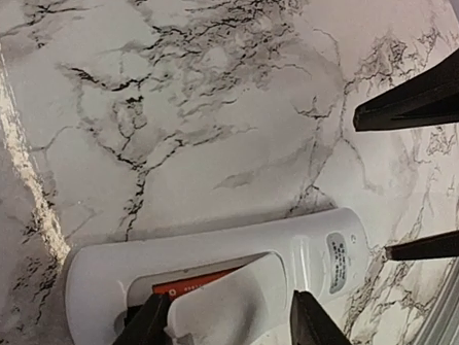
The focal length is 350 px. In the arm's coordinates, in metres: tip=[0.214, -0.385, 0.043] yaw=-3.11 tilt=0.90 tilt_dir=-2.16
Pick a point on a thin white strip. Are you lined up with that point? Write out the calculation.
Thin white strip: at (46, 219)
Spot straight below the gripper: (229, 308)
Gap right in the image ≈ -0.049 m
Gap up in the image ≈ 0.026 m
Image right, in the arm's axes = (cos(yaw), sin(yaw)) = (cos(-3.11), sin(-3.11)) = (-1.000, -0.032)
Image up, in the arm's axes = (-sin(yaw), cos(yaw)) = (0.032, -1.000)
Move = gap right × image right + gap up × image up = -0.049 × (-1.000, -0.032) + 0.026 × (0.032, -1.000) = (0.050, -0.024) m
Target = tip + move = (0.214, -0.385) + (0.050, -0.024) = (0.264, -0.409) m
Length of the move = √(0.050² + (-0.024)²) = 0.055 m
Lined up (within 0.02 m)? 0.055 ≥ 0.02, so no
